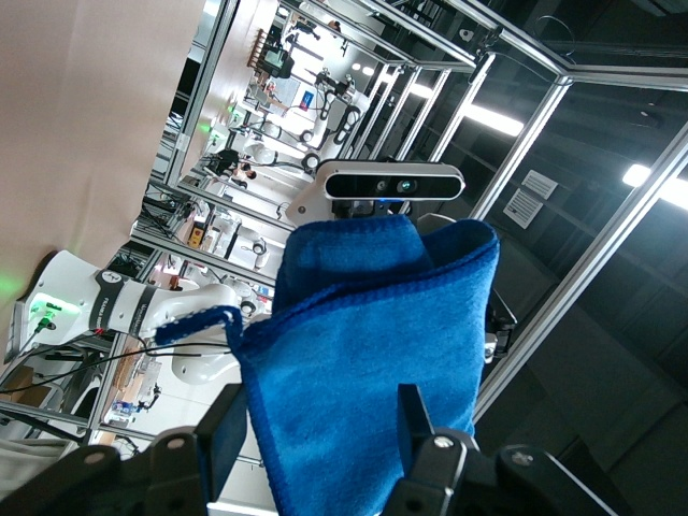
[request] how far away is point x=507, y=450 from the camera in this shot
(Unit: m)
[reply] 0.109
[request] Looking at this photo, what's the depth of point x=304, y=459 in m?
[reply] 0.171
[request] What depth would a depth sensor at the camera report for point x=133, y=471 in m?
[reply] 0.110
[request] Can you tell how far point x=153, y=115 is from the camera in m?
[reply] 1.206
